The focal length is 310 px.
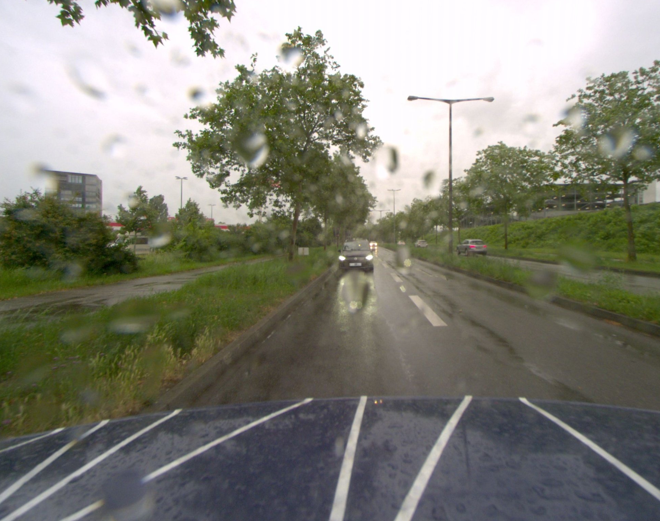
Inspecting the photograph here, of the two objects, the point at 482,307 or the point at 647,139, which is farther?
the point at 647,139

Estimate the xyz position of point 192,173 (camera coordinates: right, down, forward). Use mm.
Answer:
(-5516, -3581, 13177)

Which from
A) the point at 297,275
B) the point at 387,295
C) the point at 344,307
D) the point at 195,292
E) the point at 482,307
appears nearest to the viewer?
the point at 482,307

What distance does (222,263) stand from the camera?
72.8ft

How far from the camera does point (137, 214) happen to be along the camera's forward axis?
27.3 meters

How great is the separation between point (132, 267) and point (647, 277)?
22.9 m

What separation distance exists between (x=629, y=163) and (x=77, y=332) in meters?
22.6

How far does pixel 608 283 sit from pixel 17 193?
19.8m

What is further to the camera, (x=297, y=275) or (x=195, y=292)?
(x=297, y=275)

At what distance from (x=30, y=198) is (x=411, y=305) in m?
15.2

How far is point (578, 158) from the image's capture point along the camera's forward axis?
1662 centimetres

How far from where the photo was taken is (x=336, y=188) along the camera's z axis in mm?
31883

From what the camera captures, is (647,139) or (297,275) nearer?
(297,275)

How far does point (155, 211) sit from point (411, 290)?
25734 mm

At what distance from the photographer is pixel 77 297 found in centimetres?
1043

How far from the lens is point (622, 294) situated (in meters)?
6.64

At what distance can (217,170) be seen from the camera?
15.5 meters

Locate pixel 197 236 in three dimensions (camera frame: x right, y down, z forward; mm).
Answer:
(-8882, -1726, 22391)

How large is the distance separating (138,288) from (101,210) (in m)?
5.09

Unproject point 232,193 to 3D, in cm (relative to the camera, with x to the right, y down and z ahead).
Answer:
(-500, -355, 1692)

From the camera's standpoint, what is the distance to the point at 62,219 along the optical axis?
1337 centimetres

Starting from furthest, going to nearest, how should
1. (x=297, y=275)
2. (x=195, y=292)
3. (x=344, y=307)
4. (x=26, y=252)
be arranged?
(x=26, y=252) > (x=297, y=275) > (x=195, y=292) > (x=344, y=307)

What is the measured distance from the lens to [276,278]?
10.5 metres
